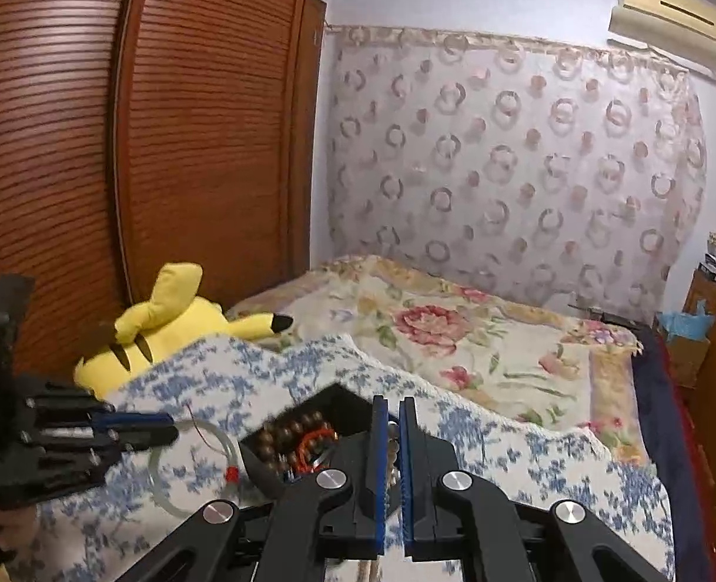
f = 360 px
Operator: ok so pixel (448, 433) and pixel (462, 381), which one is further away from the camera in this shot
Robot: pixel (462, 381)
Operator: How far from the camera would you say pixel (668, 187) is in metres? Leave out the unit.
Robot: 1.4
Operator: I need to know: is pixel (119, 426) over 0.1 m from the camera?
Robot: yes
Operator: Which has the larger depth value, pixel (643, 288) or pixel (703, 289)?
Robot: pixel (643, 288)
